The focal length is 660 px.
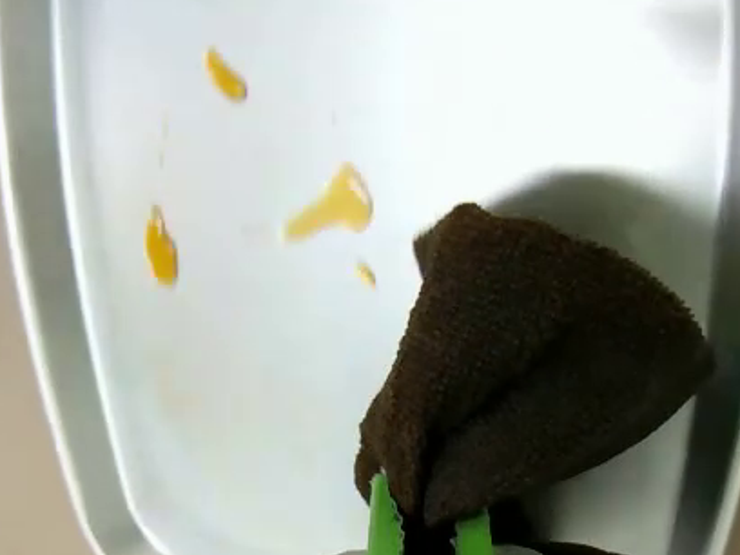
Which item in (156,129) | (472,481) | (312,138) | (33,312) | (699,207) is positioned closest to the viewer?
(472,481)

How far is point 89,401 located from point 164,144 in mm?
140

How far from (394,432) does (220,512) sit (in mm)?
209

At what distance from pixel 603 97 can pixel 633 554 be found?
15.5cm

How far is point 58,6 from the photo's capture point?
0.841ft

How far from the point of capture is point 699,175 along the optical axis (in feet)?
0.548

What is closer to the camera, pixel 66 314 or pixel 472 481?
pixel 472 481

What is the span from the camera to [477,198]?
200 mm

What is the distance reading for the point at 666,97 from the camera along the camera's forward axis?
0.165 m

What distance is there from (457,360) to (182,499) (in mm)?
240

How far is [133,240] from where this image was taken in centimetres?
27.2

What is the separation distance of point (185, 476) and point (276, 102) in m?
0.184

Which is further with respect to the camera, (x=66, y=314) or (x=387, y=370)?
(x=66, y=314)

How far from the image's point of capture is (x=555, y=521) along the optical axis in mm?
217

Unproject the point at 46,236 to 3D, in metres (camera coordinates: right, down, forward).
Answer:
(-0.148, -0.020, 0.279)

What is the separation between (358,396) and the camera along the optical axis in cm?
24.3

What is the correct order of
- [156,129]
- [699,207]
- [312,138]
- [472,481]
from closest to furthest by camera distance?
[472,481], [699,207], [312,138], [156,129]

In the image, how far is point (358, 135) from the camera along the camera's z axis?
0.695 ft

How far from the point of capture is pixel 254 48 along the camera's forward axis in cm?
22.0

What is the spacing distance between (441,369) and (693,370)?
5.0 cm

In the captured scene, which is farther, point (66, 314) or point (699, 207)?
point (66, 314)

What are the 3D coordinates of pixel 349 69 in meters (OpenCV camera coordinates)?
(-0.007, -0.067, 0.207)

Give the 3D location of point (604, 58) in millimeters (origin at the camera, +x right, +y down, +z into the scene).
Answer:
(64, -61, 170)
